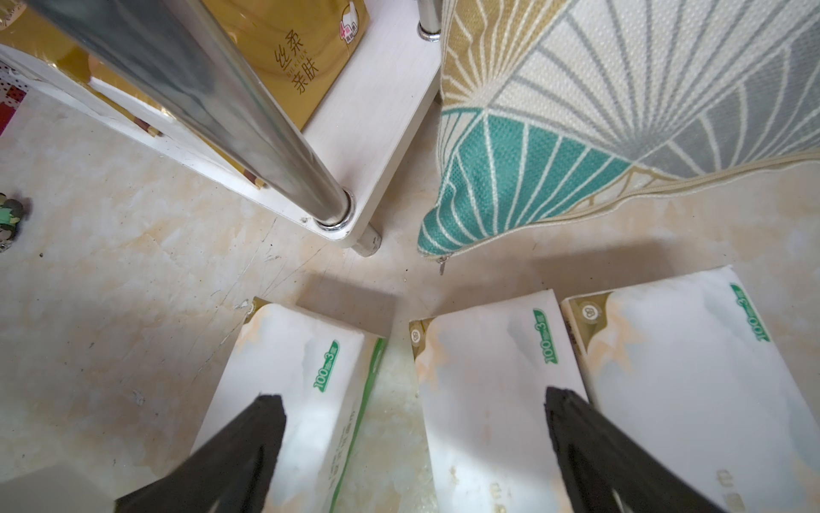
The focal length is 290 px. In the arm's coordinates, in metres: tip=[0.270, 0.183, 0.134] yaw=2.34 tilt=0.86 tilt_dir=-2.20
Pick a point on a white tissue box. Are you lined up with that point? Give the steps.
White tissue box: pixel (300, 357)
Going straight down, the gripper lands at: (439, 399)
Offset right in the picture: about -0.086 m
Offset up in the picture: about 0.021 m
Picture right, in the arm's axes = (cos(yaw), sin(yaw)) = (cos(2.34), sin(2.34)) = (-0.696, 0.718)
Picture up, in the arm's axes = (-sin(yaw), cos(yaw)) = (-0.718, -0.696)
Move = offset right * picture right + offset up * picture up = -0.086 * (-0.696, 0.718) + 0.021 * (-0.718, -0.696) = (0.045, -0.076) m
Target = tip + move = (0.270, 0.183) + (0.045, -0.076) = (0.315, 0.107) m
Length of the move = sqrt(0.045^2 + (-0.076)^2) = 0.088 m
Lined up (within 0.02 m)? 0.088 >= 0.02, so no
